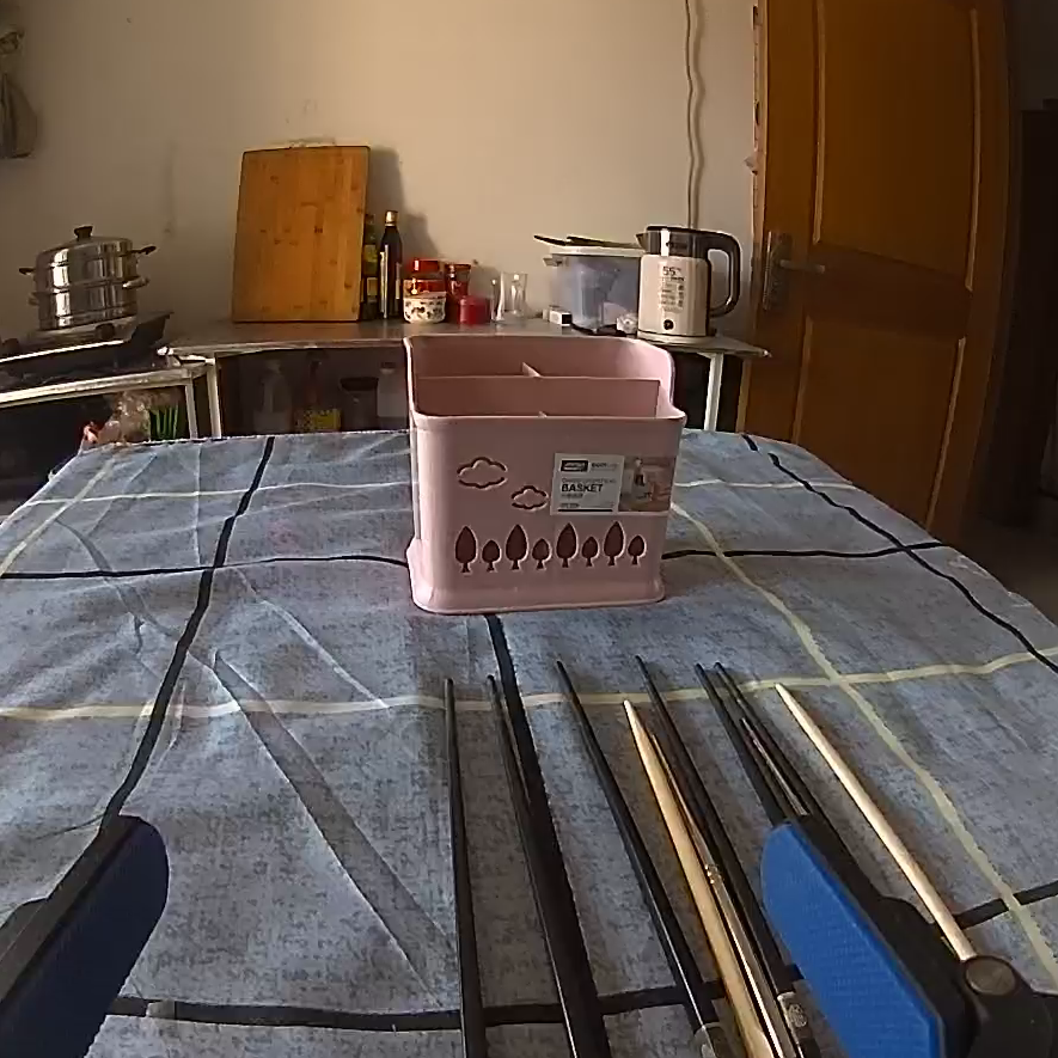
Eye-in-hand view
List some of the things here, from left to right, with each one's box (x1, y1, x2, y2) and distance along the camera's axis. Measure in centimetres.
wooden cutting board: [231, 146, 369, 322], 153.9 cm
clear plastic container: [252, 356, 292, 435], 164.8 cm
clear plastic container: [375, 362, 409, 429], 168.0 cm
dark glass bottle: [378, 210, 404, 320], 159.1 cm
pink plastic utensil basket: [405, 334, 684, 613], 38.1 cm
clear plastic container: [545, 247, 642, 330], 151.9 cm
electric kettle: [637, 226, 742, 338], 129.4 cm

